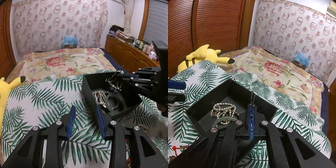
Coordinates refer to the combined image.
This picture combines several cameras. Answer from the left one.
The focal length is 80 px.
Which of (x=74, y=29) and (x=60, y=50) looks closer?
(x=60, y=50)

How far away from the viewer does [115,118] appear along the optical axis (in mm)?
167

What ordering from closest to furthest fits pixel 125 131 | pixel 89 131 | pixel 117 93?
pixel 125 131, pixel 89 131, pixel 117 93

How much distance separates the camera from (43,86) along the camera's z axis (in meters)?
0.243

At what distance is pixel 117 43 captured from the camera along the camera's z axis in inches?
60.53

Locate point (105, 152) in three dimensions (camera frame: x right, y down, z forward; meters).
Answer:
(0.046, 0.150, 0.123)

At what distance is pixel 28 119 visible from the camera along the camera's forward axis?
0.511ft

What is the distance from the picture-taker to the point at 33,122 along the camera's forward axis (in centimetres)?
15.4

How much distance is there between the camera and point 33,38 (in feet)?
4.472

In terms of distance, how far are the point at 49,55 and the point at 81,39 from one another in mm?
1073

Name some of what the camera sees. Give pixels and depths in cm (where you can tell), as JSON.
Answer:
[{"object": "black open box", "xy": [86, 89], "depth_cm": 20.0}, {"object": "floral bedspread", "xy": [60, 63], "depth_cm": 90.6}, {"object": "leaf-print cloth", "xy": [41, 98], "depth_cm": 21.1}, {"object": "thin silver chain", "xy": [113, 85]}, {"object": "pearl necklace", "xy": [99, 95]}, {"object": "greenish bangle", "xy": [116, 102]}]

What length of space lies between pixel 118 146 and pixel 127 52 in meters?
1.689

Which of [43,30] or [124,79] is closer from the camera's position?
[124,79]

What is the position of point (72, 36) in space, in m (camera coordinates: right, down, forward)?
(-0.296, -1.156, 1.679)

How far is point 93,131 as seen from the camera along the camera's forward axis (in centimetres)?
16.0

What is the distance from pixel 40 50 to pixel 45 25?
2.061 ft

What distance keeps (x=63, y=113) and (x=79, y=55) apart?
1029 mm

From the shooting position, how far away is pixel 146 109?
209 mm
